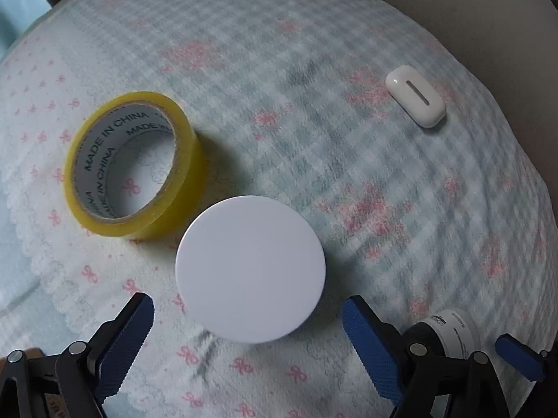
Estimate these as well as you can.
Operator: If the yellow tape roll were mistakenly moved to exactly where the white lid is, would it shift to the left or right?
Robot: Right
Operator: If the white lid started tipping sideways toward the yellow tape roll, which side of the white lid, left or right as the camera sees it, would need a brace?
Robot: Left
